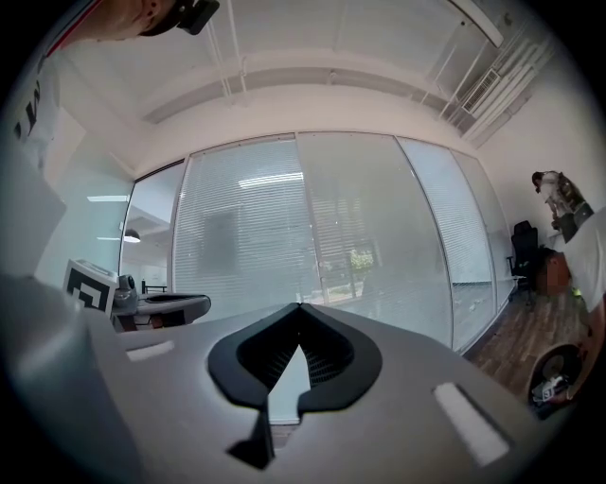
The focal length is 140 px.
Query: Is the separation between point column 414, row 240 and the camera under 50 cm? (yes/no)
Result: no
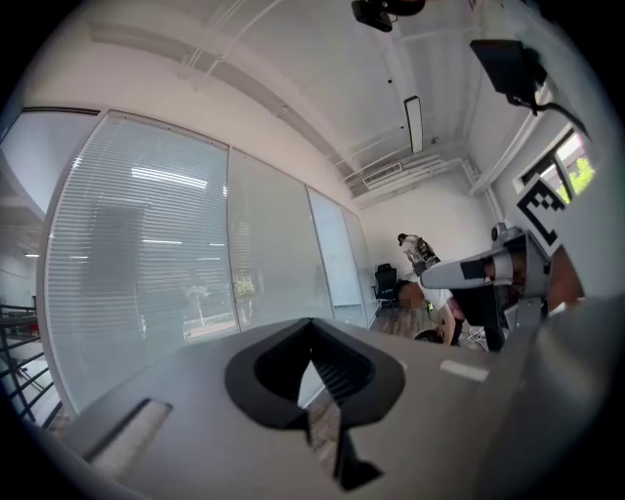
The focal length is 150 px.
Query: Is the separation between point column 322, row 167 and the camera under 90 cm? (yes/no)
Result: no
